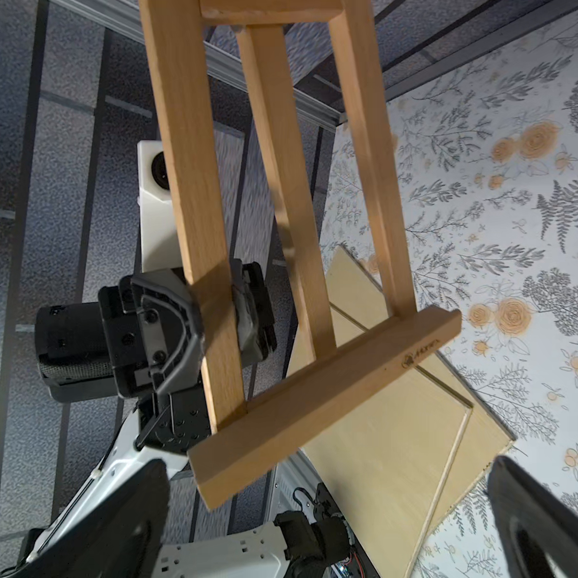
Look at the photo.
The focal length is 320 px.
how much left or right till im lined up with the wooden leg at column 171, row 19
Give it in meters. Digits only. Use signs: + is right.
-0.058
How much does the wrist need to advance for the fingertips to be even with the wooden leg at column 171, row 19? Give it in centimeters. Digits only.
8.5
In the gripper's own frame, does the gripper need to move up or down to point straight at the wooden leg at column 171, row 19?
up
